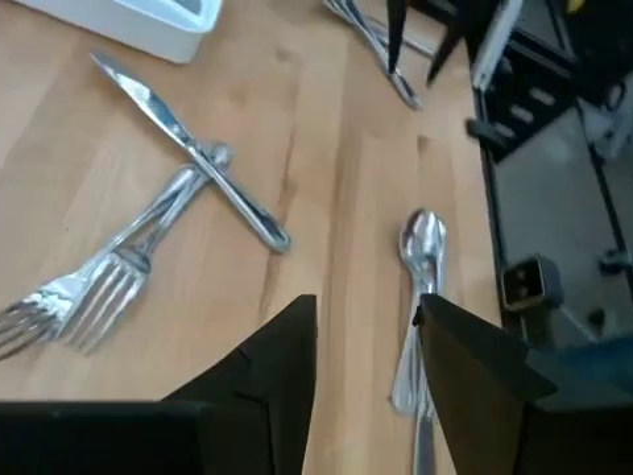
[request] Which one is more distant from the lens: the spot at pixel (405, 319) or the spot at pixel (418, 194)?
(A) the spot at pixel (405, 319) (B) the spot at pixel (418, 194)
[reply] (B)
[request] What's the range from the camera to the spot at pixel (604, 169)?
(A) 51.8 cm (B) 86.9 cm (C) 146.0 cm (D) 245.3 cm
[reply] (D)
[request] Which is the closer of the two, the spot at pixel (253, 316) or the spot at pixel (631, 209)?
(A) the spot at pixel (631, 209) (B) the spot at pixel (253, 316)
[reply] (B)
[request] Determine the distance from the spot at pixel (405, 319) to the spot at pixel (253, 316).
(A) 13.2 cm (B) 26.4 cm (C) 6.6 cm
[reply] (A)
